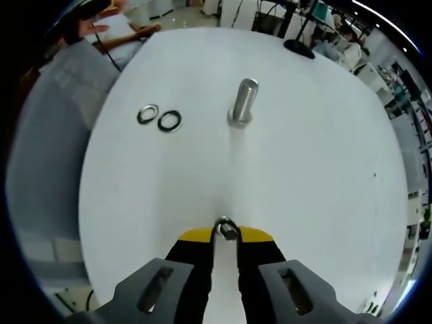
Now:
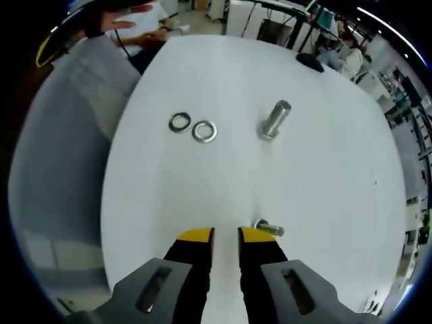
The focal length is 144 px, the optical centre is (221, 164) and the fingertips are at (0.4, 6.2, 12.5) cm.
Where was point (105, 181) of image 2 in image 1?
[82, 177]
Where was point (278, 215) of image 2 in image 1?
[260, 210]
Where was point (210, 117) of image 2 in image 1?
[180, 108]
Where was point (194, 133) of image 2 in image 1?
[160, 124]
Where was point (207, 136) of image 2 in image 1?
[172, 126]
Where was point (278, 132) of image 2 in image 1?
[251, 117]
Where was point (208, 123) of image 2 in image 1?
[176, 112]
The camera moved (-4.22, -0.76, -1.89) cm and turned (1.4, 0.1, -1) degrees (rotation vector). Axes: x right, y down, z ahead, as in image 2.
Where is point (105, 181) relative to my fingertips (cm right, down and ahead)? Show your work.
In image 1: (82, 177)
Lens distortion: too large to triangulate
Depth by eye ≈ 15.9 cm
Right of the camera ≈ -17.1 cm
Down from the camera ≈ 2.4 cm
Offset = (right, down, depth) − fingertips = (-17.1, 2.4, 15.9) − (0.4, 6.2, 12.5) = (-17.5, -3.8, 3.4) cm
Is that point where the fingertips would close? no
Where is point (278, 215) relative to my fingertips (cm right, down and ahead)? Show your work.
In image 1: (260, 210)
Lens distortion: too large to triangulate
Depth by eye ≈ 16.7 cm
Right of the camera ≈ 7.3 cm
Down from the camera ≈ 6.6 cm
Offset = (right, down, depth) − fingertips = (7.3, 6.6, 16.7) − (0.4, 6.2, 12.5) = (6.9, 0.4, 4.2) cm
Is that point where the fingertips would close? no
